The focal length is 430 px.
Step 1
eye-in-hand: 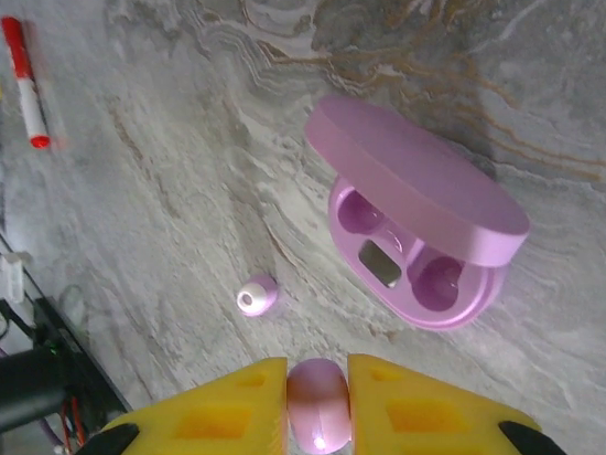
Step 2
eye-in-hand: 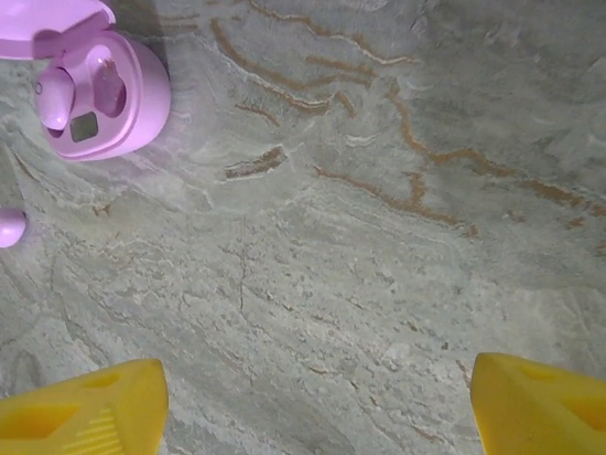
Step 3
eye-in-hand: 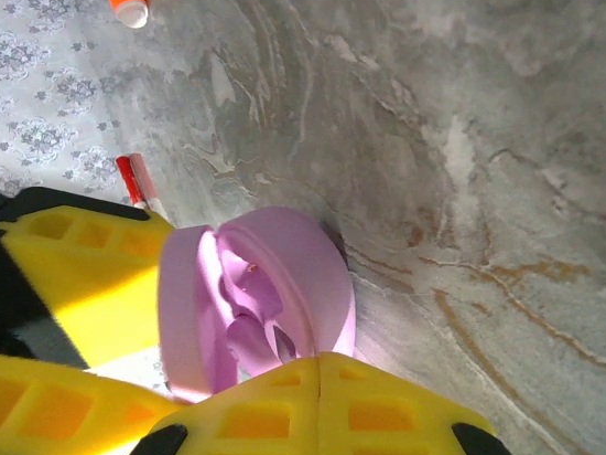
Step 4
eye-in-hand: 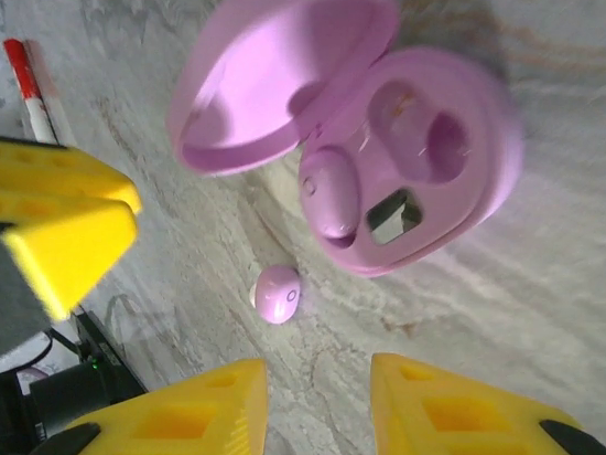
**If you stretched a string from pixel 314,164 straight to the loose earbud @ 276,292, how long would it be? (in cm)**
6.2

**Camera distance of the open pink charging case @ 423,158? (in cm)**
8.5

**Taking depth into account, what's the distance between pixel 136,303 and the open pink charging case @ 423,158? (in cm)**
28.4

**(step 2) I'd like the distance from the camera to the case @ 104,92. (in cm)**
14.6

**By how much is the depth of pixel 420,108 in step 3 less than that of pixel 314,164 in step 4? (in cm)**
3.4

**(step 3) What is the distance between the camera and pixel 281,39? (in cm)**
9.8

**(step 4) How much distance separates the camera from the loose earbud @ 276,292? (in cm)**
14.8

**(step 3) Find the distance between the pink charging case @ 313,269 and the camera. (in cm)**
9.3

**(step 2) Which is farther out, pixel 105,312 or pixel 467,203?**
pixel 105,312

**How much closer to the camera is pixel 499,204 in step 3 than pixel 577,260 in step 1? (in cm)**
4.9

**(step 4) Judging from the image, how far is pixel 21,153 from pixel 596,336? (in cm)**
19.1

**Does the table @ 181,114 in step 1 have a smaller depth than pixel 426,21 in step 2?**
no

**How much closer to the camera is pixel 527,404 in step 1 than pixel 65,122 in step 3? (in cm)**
51.1

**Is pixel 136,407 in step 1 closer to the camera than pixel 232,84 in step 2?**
no

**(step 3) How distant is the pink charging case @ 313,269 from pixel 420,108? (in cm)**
4.1

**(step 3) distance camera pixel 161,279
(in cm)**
9.5

